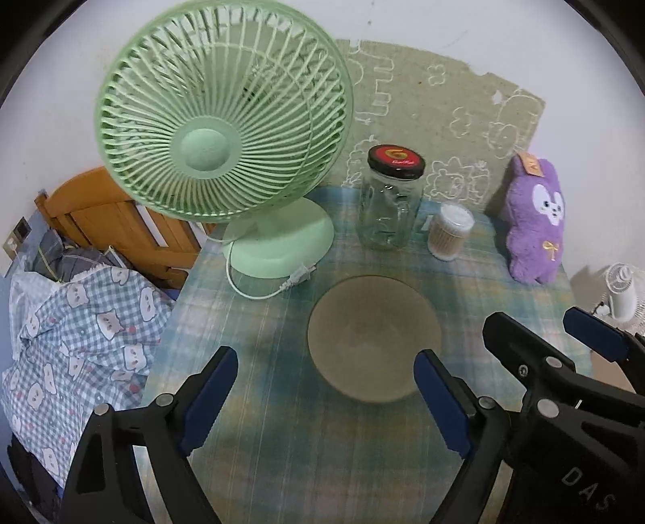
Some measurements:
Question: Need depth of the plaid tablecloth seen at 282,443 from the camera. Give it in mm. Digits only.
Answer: 212

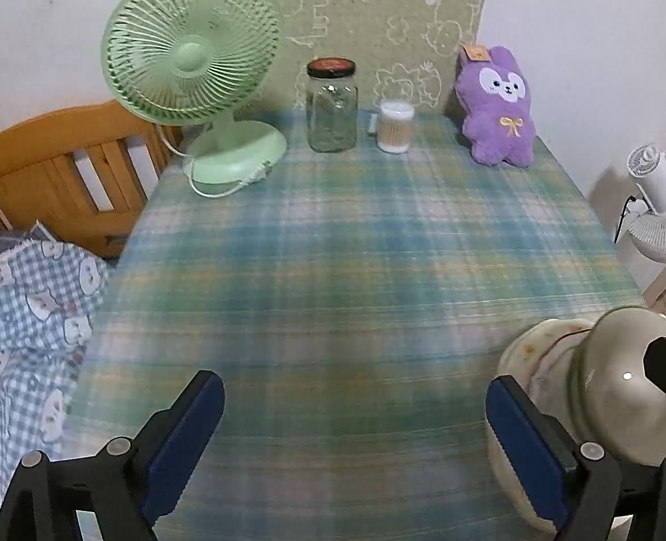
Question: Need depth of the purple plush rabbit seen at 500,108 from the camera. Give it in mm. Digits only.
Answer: 470

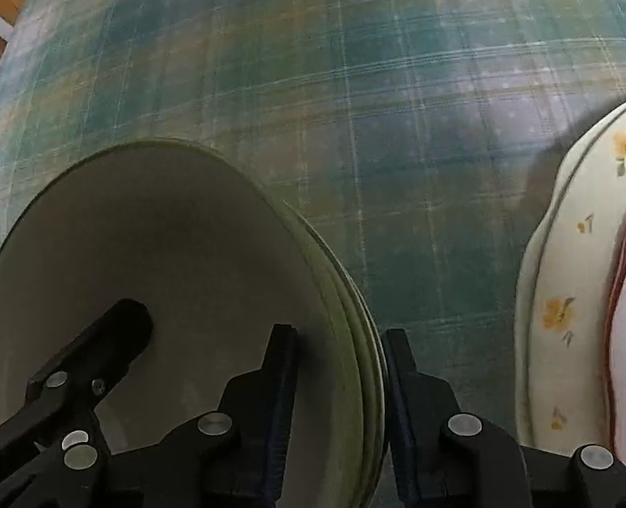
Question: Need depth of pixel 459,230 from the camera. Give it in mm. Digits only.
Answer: 176

